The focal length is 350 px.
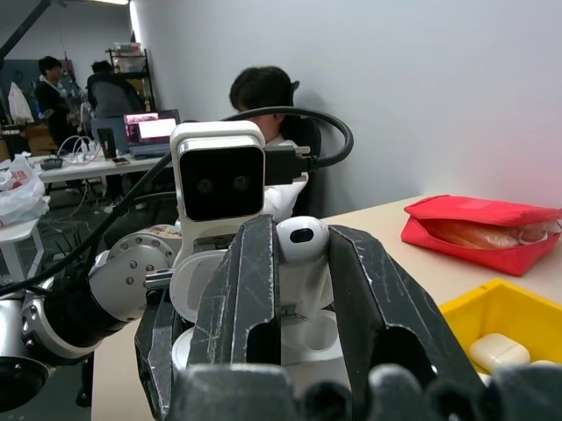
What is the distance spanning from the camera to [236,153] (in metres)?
0.157

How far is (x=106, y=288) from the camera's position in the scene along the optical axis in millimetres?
246

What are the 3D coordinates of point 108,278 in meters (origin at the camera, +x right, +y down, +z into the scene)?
(-0.120, 0.050, 0.245)

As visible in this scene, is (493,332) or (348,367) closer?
(348,367)

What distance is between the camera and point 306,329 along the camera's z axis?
0.115m

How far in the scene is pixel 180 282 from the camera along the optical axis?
0.484 ft

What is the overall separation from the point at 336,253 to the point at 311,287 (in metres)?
0.021

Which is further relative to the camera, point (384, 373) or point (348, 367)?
point (348, 367)

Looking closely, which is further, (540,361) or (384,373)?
(540,361)

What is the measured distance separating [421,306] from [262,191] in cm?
11.5

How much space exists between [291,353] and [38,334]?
8.96 inches

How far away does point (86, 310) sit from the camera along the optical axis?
249 millimetres

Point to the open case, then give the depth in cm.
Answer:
(307,337), 11.6 cm

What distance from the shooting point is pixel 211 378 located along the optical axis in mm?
46

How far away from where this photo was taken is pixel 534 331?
35.6 cm

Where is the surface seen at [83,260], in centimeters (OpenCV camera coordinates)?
(-14.1, 3.8, 25.1)

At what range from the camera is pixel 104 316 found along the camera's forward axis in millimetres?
253

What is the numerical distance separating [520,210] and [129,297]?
2.043ft
